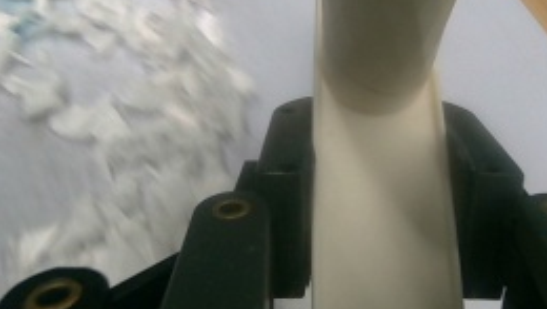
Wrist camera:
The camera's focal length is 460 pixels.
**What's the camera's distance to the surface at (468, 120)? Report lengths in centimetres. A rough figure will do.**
9 centimeters.

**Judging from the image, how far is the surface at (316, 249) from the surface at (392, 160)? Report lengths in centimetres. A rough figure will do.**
2 centimeters.

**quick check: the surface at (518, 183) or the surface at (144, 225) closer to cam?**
The surface at (518, 183).

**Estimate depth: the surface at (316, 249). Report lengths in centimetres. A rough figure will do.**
8 centimeters.

